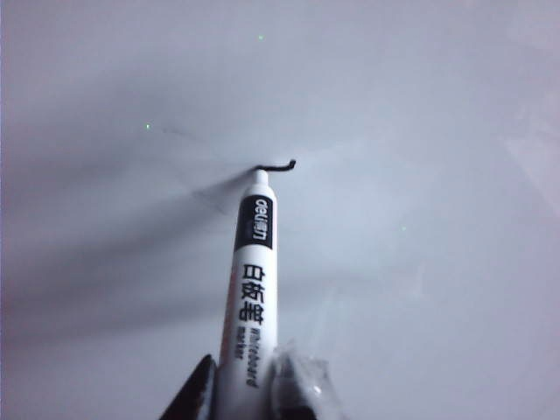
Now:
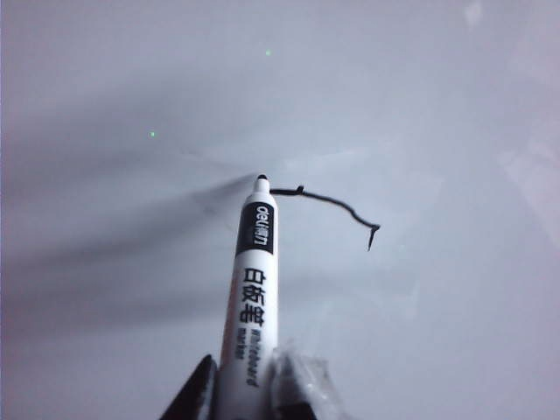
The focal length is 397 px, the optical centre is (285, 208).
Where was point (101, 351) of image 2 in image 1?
[101, 354]
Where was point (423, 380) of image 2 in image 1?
[431, 372]
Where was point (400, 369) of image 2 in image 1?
[406, 362]
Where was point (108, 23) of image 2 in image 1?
out of view
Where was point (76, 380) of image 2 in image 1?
[78, 384]
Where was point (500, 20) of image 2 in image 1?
out of view
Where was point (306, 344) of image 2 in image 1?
[310, 339]
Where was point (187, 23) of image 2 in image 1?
out of view
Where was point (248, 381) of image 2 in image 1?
on the gripper
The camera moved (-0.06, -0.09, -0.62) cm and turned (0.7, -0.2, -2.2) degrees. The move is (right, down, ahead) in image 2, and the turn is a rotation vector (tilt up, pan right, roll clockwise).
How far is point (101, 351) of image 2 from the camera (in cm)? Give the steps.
Same point in image 1: (101, 354)
Lens distortion: small
With the camera's turn undone = (101, 354) rotated by (-0.7, 0.2, 2.2) degrees = (96, 352)
Disparity in x = 96 − 101 = -5 px, too small to triangulate
Depth ≈ 29.3 cm
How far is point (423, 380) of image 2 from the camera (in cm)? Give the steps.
Same point in image 1: (431, 372)
Lens distortion: small
With the camera's turn undone = (431, 372) rotated by (-0.7, 0.2, 2.2) degrees = (427, 383)
Disparity in x = 427 − 423 = 4 px, too small to triangulate
Depth ≈ 21.1 cm
